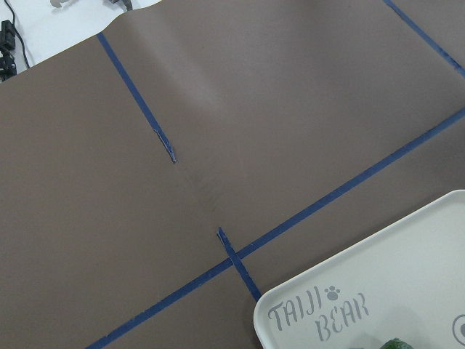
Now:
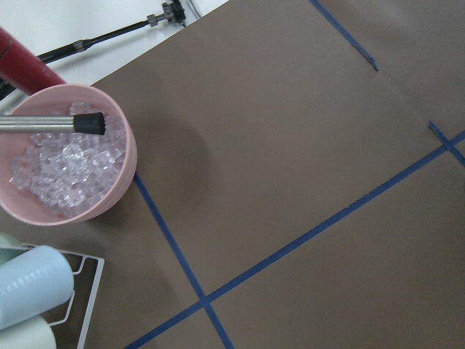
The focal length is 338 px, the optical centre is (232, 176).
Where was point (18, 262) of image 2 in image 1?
out of view
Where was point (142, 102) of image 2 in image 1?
out of view
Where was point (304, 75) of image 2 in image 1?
[94, 161]
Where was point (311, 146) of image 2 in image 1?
[82, 251]
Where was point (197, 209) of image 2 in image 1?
out of view
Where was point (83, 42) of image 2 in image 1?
out of view
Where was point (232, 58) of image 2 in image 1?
[18, 135]
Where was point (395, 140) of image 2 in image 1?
[177, 249]
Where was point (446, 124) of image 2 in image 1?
[236, 232]
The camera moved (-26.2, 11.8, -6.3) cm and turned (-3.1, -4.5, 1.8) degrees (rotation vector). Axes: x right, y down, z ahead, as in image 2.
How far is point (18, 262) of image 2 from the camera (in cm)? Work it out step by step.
Same point in image 1: out of view, so can't triangulate
Depth by eye ≈ 36.3 cm
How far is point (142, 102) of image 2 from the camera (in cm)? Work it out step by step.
Same point in image 1: out of view, so can't triangulate
Depth by eye ≈ 55.3 cm
